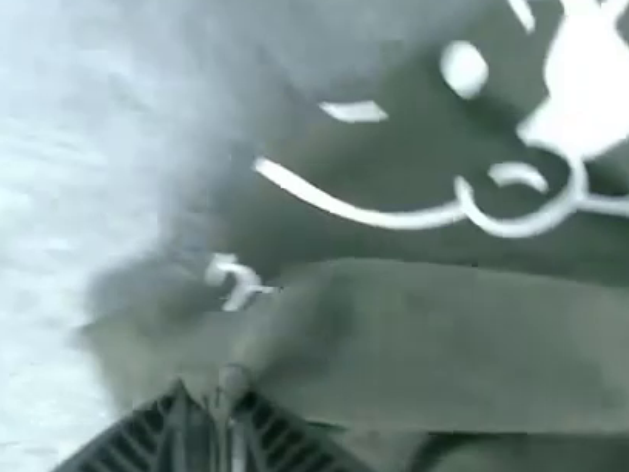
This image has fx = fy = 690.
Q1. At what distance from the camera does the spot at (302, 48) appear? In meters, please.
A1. Estimated at 0.194 meters.

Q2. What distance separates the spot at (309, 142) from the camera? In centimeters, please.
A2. That's 19.5 centimeters.

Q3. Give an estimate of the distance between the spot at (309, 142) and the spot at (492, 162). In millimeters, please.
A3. My estimate is 48 millimeters.

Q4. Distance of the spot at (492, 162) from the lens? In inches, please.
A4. It's 7.2 inches away.

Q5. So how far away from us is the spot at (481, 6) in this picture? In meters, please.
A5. The depth is 0.194 meters.

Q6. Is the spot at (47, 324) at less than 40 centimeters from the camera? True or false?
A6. True.

